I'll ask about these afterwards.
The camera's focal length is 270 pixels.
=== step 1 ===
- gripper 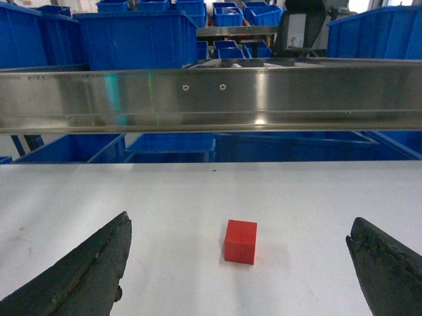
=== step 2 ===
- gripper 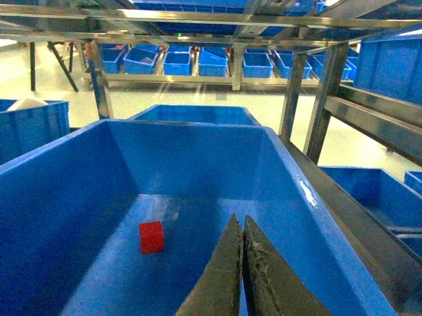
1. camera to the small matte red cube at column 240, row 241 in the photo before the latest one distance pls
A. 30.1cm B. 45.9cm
A
